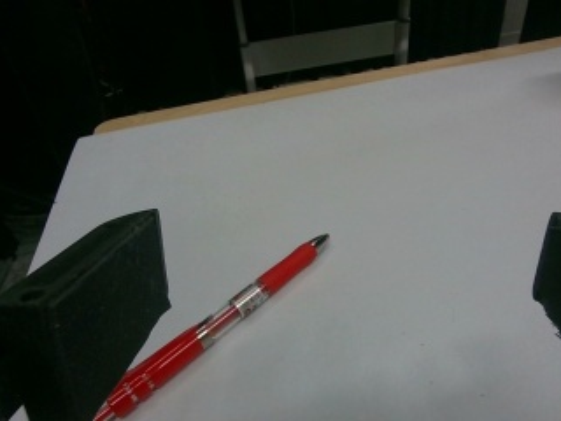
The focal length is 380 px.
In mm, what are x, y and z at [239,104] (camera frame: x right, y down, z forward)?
(-53, -139, 506)

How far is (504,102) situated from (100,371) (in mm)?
429

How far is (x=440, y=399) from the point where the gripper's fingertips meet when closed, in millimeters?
95

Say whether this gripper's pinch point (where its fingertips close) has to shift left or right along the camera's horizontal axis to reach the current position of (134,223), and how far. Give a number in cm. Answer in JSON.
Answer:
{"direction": "left", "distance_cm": 5.0}

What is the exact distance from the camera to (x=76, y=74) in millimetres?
1240

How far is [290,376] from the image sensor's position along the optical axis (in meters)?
0.172

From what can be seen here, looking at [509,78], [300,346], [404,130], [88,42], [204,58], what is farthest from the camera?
[204,58]

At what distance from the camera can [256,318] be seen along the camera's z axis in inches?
7.89

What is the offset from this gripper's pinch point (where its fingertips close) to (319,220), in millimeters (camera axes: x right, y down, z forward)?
(8, -1, 147)

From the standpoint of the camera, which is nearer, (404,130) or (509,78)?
(404,130)

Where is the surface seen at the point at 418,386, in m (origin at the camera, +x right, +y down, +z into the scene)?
(0.059, 0.076, 0.159)

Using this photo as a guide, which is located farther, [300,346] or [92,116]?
[92,116]

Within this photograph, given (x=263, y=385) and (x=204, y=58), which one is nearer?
(x=263, y=385)

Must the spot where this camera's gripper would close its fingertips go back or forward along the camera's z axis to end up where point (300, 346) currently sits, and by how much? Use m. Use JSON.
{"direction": "forward", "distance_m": 0.071}

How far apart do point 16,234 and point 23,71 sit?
55.4cm

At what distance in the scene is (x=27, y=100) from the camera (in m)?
1.224

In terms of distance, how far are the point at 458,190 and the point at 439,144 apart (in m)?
0.071

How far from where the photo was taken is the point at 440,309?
188 millimetres

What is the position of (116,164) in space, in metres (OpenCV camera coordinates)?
(-0.150, -0.043, 0.364)

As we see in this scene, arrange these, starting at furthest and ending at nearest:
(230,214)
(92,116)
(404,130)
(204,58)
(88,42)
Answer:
1. (204,58)
2. (92,116)
3. (88,42)
4. (404,130)
5. (230,214)

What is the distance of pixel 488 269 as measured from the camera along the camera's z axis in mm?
204

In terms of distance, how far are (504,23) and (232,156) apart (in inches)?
110.59

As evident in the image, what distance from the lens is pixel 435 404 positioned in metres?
0.152

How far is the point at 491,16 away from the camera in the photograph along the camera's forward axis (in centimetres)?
234.5

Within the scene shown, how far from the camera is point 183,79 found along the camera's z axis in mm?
1741

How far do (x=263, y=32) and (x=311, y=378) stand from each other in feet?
6.284

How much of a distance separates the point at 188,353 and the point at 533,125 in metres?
0.346
